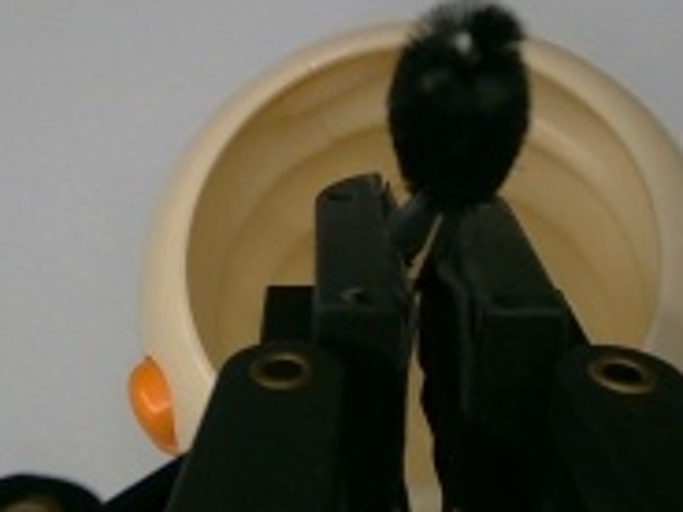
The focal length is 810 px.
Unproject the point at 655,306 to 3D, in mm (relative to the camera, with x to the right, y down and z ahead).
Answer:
(50, 8, 130)

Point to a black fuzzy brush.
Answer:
(458, 116)

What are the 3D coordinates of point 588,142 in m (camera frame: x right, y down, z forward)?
(0.045, -0.021, 0.147)

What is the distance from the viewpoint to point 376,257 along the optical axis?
8.7cm

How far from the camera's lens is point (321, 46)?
15.1 cm

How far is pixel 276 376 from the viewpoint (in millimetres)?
74

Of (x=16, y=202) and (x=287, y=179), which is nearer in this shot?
(x=287, y=179)

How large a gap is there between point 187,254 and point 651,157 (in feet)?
0.261

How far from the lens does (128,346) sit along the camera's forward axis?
0.240 m

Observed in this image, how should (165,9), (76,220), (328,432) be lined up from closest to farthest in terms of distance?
(328,432), (76,220), (165,9)

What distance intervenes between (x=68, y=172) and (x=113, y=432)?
0.292 feet

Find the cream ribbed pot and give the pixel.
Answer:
(610, 228)

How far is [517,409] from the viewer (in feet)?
0.256

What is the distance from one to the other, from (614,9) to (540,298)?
0.680 ft

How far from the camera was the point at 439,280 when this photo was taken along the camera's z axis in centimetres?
8.7

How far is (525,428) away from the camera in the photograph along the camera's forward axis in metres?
0.078

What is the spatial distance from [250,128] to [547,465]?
0.297ft

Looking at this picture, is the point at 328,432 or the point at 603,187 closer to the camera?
the point at 328,432

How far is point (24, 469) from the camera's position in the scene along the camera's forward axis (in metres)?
0.238
